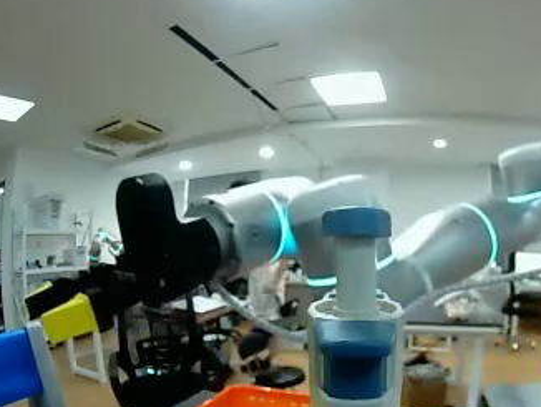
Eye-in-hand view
1. For this image, is the camera closer to the spot at 116,113 or not, when compared with the spot at 502,372?
(A) Yes
(B) No
B
2. How far does the spot at 248,77 lie from the point of view of this shot?
(A) 4.4 meters
(B) 3.0 meters
B
3. Okay, the spot at 165,191 versus the spot at 526,110: which one's closer to the camera?
(A) the spot at 526,110
(B) the spot at 165,191
B
4. what depth is the spot at 258,90 at
(A) 7.4 meters
(B) 4.9 meters
(C) 11.1 meters
(D) 3.3 meters
D
